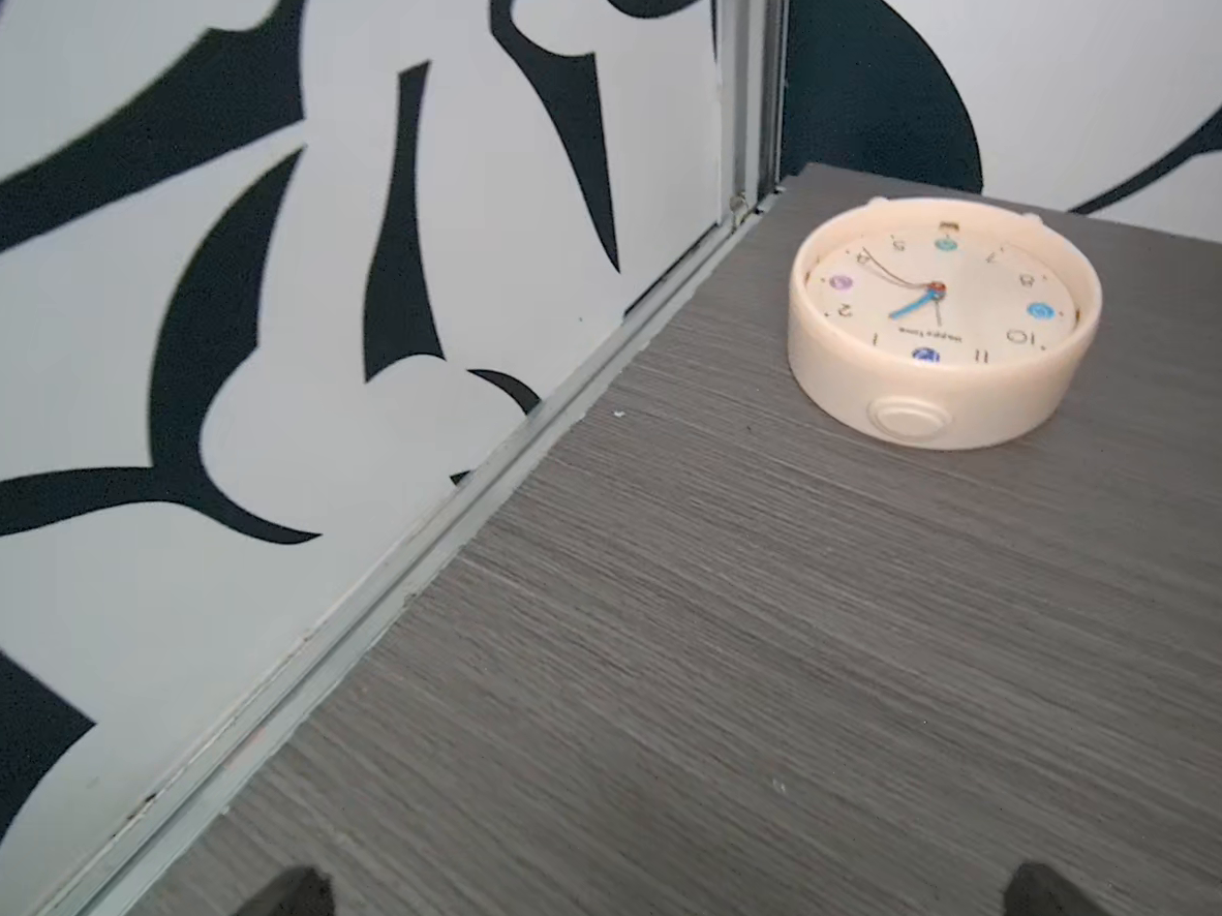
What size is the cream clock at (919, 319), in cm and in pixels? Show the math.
Real size ≈ 11.5 cm
Edges: (789, 303), (1091, 342)
Apparent size = √((1091 - 789)² + (342 - 303)²) = 305 px
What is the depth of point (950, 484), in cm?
27.2
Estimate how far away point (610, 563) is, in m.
0.259
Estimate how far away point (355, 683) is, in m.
0.233
